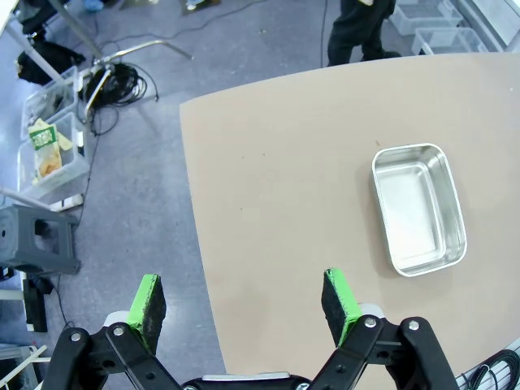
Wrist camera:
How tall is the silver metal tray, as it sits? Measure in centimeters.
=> 4.3 cm
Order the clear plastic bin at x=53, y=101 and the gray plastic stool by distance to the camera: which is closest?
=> the gray plastic stool
